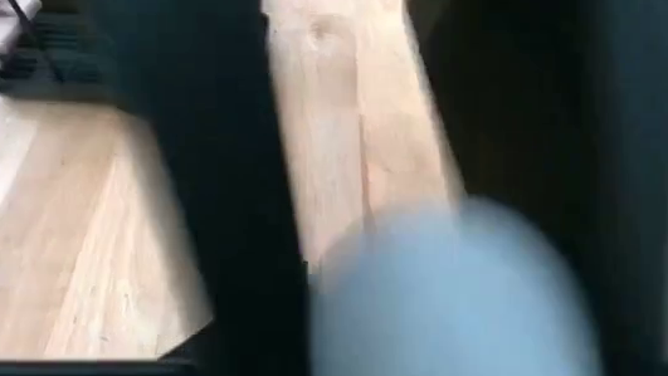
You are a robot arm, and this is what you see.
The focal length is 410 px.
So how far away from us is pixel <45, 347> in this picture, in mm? Roughly 168 millimetres
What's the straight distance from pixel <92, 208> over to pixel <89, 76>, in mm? Roughly 85 millimetres
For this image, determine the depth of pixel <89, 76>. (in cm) Roughly 23.8 centimetres
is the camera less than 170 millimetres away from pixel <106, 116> No
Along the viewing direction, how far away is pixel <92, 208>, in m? Roughly 0.206 metres
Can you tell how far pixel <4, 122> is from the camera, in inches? Roughly 9.1 inches
